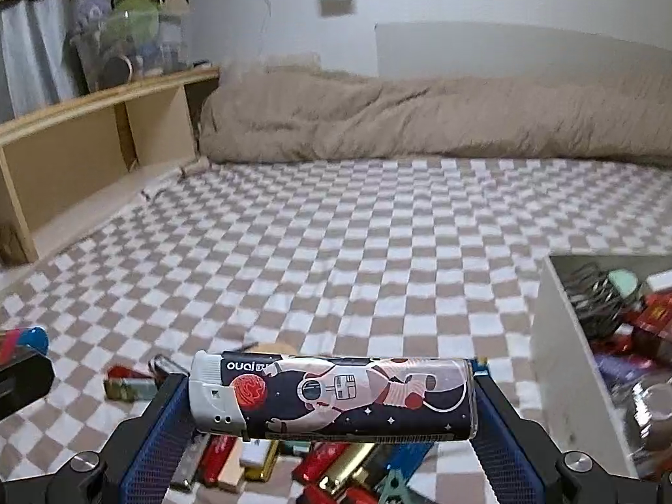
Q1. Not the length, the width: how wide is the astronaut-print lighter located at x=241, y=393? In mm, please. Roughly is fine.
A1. approx. 23 millimeters

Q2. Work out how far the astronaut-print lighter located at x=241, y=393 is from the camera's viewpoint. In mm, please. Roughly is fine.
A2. approx. 104 millimeters

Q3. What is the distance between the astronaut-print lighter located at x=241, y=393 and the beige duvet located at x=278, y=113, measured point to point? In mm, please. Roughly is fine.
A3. approx. 1147 millimeters

